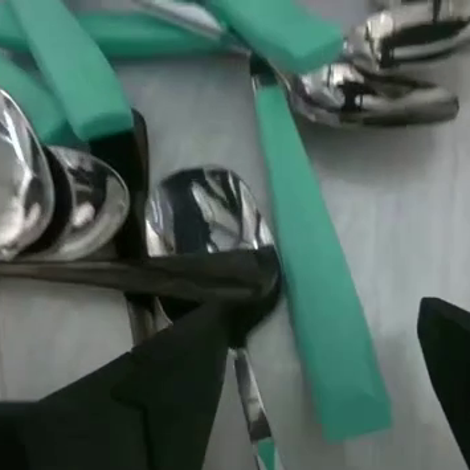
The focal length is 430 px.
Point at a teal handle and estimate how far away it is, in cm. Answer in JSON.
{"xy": [72, 61], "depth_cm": 13.7}
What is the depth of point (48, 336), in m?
0.122
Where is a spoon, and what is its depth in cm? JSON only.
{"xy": [204, 217], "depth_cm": 12.4}
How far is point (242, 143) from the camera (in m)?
0.151
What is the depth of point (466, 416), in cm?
8.4
